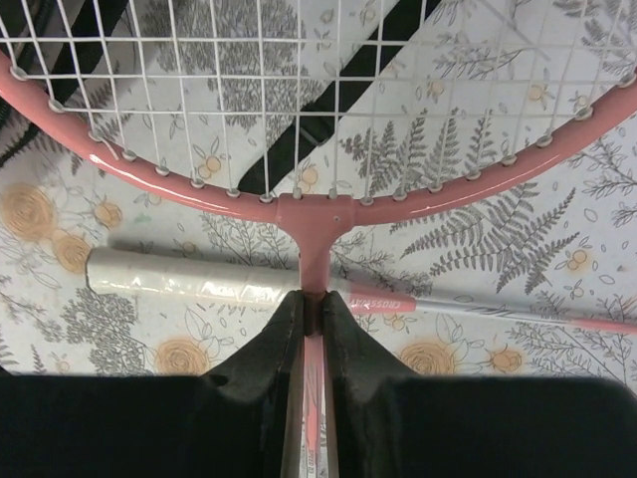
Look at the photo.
Operator: Estimate the camera's range to the spot at pixel (354, 38).
[1] 24.7 cm [2] 43.6 cm
Robot: 1
Operator: depth from camera for the spot at pixel (420, 60)
[1] 52.6 cm [2] 111.9 cm [3] 24.8 cm
Robot: 3
Operator: Is the spot at pixel (540, 345) less than 40 cm away from where the picture was taken?
[1] No [2] Yes
Robot: 2
Operator: Tell me how far it is between the spot at pixel (354, 38) and the spot at pixel (575, 446).
[1] 25.2 cm [2] 84.2 cm [3] 46.1 cm [4] 13.8 cm
Robot: 1
Operator: depth from camera for the spot at pixel (587, 190)
[1] 26.1 cm [2] 12.3 cm
Robot: 1
Operator: Distance from the spot at pixel (540, 345) to the spot at pixel (420, 60)?
[1] 11.7 cm [2] 6.8 cm [3] 20.1 cm [4] 34.6 cm
Robot: 3
Operator: Estimate how far from the lens the spot at pixel (47, 300) is.
[1] 5.4 cm [2] 30.4 cm [3] 17.0 cm [4] 9.6 cm
Robot: 2
Operator: Could you check if the spot at pixel (575, 446) is closer to the camera than 1 cm?
[1] No [2] Yes
Robot: 1
